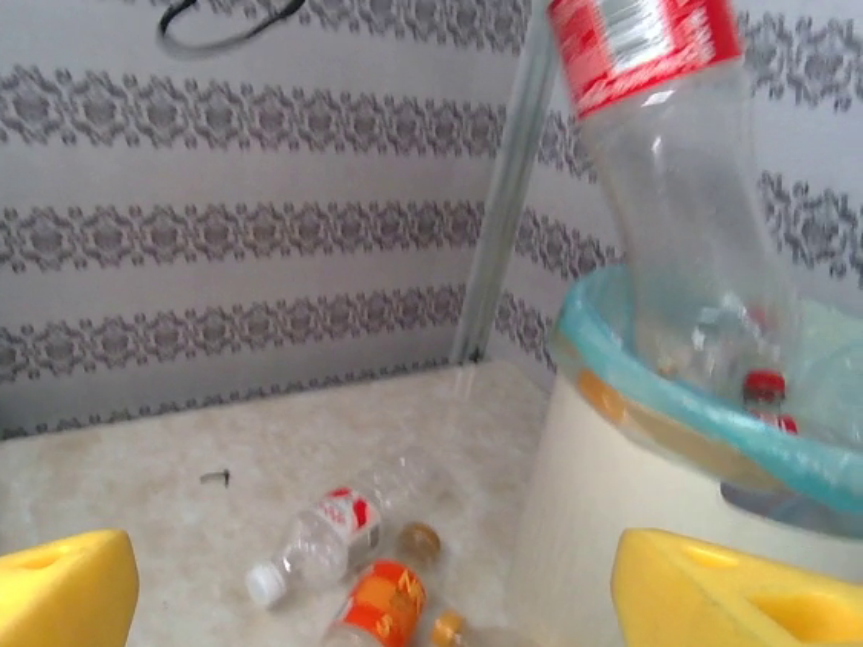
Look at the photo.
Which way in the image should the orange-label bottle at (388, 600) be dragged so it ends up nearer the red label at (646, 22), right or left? right
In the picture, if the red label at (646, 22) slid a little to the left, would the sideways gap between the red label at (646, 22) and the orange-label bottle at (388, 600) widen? no
